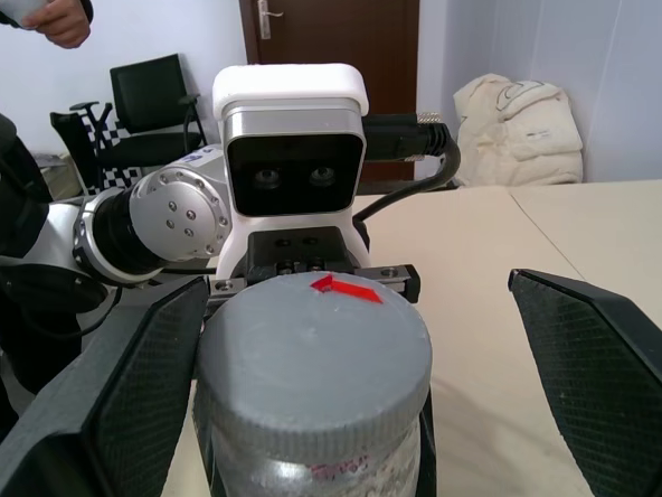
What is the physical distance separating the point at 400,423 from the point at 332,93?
95 millimetres

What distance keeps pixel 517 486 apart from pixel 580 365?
0.24 metres

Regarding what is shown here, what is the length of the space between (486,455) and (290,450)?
10.28 inches

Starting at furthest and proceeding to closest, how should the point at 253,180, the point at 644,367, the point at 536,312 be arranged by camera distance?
the point at 253,180 > the point at 536,312 > the point at 644,367

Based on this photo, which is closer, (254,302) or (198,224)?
(254,302)

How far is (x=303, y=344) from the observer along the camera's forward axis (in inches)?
3.36

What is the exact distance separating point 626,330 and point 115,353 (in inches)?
3.02

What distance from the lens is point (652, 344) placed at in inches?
2.56

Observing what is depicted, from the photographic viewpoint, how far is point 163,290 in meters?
0.08

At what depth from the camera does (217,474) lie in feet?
0.28

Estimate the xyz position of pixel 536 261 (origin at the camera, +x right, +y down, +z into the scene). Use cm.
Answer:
(22.3, 1.4, 48.0)

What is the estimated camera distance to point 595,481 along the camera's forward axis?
0.242ft

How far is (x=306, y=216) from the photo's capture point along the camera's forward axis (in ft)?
0.53

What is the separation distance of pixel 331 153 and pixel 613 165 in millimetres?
950

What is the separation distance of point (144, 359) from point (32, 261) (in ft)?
0.86

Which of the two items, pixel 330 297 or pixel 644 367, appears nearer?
pixel 644 367

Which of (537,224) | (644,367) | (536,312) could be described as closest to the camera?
(644,367)

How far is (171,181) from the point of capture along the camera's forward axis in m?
0.25

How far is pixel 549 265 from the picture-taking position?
46.9 cm

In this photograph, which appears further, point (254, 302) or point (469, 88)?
point (469, 88)

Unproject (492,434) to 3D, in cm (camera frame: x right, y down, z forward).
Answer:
(10.9, 12.6, 29.7)

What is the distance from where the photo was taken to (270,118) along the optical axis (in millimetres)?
127

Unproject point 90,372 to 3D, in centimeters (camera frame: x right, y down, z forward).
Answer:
(-3.3, 1.7, 6.0)
